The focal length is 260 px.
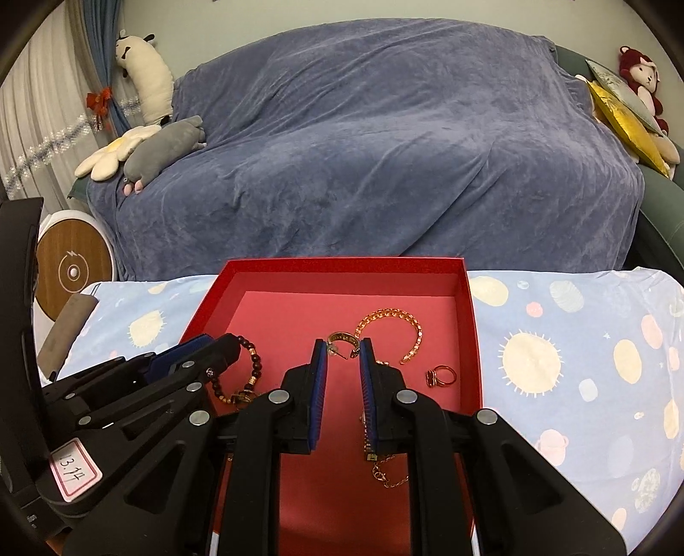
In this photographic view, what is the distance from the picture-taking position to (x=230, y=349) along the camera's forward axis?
14.4cm

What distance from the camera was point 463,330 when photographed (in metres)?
0.192

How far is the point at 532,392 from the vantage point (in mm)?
162

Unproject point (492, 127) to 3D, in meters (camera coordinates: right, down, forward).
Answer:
(0.459, -0.459, 0.612)

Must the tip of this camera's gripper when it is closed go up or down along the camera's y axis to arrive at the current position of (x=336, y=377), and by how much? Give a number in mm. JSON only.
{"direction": "down", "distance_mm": 46}

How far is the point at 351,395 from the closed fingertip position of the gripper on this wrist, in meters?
0.087

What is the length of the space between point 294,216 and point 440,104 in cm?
66.2

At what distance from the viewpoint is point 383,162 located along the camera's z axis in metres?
0.594

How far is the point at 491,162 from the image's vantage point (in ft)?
1.792

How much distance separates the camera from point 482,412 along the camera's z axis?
2.58 inches

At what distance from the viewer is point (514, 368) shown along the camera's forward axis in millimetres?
182

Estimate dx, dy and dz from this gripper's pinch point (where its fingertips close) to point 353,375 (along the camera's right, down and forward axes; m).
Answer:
(0.008, 0.044, 0.078)

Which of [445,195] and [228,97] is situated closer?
[445,195]

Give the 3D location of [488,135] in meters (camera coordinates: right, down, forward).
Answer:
(0.414, -0.402, 0.583)

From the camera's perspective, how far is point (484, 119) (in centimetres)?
64.9

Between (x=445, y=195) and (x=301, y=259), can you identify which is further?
(x=445, y=195)

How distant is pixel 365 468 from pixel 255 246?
0.726 meters

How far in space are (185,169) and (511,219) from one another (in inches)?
42.40

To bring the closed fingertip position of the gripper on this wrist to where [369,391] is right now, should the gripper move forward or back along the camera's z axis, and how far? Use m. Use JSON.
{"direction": "back", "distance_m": 0.043}

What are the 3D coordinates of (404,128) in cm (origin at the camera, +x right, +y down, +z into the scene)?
(17.5, -42.1, 64.6)

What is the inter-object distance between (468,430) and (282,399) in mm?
60

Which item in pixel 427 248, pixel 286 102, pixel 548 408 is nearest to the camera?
pixel 548 408

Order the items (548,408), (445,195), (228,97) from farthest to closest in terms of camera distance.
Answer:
(228,97), (445,195), (548,408)

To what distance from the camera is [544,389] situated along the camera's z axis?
15.9 centimetres

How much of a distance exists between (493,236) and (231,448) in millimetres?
718

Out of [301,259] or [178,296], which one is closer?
[301,259]

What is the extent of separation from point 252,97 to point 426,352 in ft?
3.962
